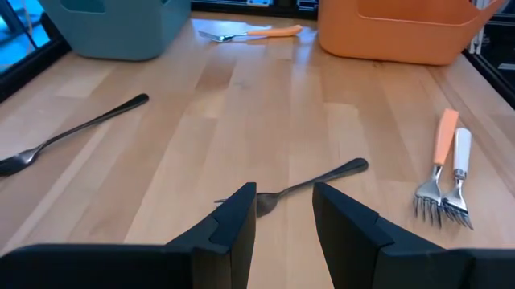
Packing a shelf left to right in the order shown in the photo, does the dark fork at pixel [13, 164] go in after or before the orange-tan-handled fork at pixel [428, 193]?
a. after
b. before
Answer: b. before
Which side of the orange-tan-handled fork at pixel [428, 193] is its near side to the gripper, left or right, as the camera sees it?
a. right
b. left
Answer: b. left
